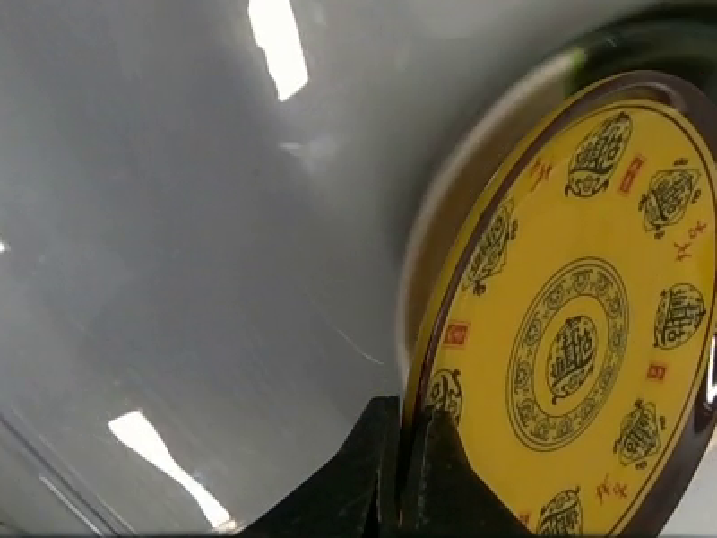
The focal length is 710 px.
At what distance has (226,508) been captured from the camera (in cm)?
23.7

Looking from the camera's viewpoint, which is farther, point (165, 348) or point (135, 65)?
point (165, 348)

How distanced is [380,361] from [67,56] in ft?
0.396

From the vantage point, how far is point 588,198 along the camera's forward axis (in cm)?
16.8

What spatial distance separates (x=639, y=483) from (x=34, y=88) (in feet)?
0.642

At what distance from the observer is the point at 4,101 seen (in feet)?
0.597

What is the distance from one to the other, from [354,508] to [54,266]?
0.140 metres

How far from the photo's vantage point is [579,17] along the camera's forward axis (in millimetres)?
203

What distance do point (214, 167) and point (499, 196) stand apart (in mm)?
87

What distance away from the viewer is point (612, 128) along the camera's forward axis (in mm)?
163

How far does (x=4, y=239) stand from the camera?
193 millimetres

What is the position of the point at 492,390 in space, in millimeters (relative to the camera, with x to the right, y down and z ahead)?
(32, 29, 165)

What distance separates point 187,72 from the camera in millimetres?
188

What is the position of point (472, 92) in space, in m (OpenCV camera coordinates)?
(0.033, -0.050, 0.205)

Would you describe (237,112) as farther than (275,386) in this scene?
No

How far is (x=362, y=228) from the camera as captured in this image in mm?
212

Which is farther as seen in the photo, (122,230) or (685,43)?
(122,230)

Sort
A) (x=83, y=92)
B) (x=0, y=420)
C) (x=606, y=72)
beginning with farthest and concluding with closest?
1. (x=0, y=420)
2. (x=83, y=92)
3. (x=606, y=72)

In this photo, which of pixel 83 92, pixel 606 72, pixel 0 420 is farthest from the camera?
pixel 0 420

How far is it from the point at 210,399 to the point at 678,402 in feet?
0.477

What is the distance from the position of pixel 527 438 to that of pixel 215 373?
0.318 feet

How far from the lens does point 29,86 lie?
182 mm

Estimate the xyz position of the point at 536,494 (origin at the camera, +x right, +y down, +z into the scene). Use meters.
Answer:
(0.048, 0.061, 0.182)
